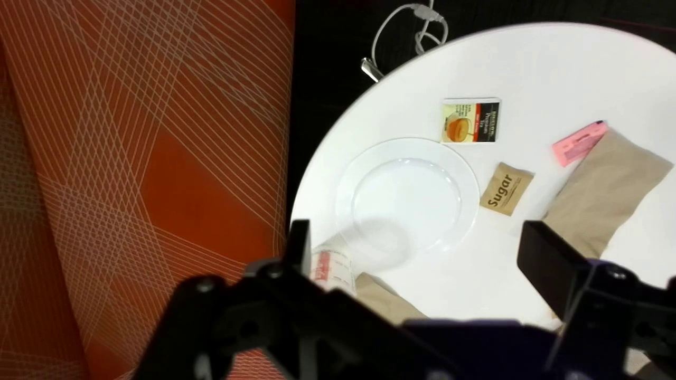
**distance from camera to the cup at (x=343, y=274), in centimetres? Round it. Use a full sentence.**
In camera coordinates, the cup at (x=343, y=274) has a depth of 48 centimetres.

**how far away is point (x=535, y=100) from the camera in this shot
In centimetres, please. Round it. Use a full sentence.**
The distance between the lens and point (x=535, y=100) is 44 centimetres.

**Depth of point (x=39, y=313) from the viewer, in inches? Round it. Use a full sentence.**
Point (x=39, y=313) is at a depth of 34 inches.

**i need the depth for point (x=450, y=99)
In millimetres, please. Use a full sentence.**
In camera coordinates, point (x=450, y=99) has a depth of 444 millimetres.

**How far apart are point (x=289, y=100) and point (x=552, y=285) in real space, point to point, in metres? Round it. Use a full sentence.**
The Euclidean distance from point (x=289, y=100) to point (x=552, y=285) measures 0.71 metres.

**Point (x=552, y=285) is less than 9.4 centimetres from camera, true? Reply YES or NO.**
NO

